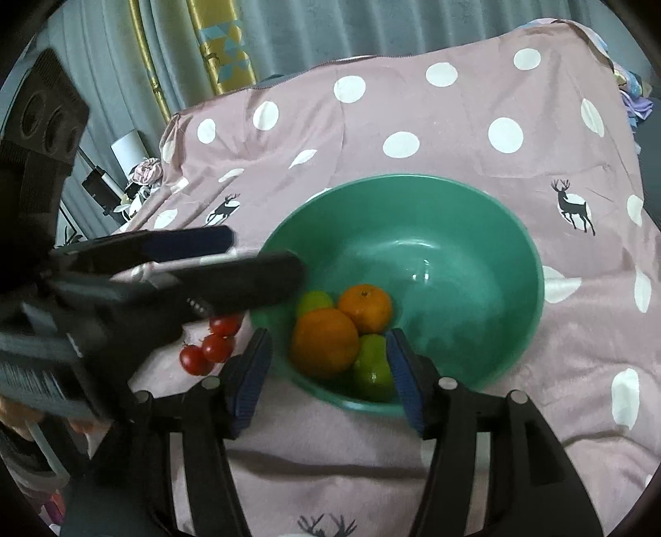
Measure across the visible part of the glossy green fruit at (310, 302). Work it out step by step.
Physical size ≈ 2.8 cm
Edge pixels: (296, 307), (330, 296)
Size in the image = √((330 − 296)² + (307 − 296)²) = 36 px
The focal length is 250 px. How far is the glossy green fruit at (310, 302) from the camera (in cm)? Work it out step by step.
Depth = focal length × physical size / size in the image = 250 × 2.8 / 36 = 19.4 cm
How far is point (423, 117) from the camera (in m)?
0.398
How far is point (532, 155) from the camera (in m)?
0.294
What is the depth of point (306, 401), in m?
0.174
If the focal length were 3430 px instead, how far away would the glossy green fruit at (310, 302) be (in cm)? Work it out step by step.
Depth = focal length × physical size / size in the image = 3430 × 2.8 / 36 = 266.8 cm
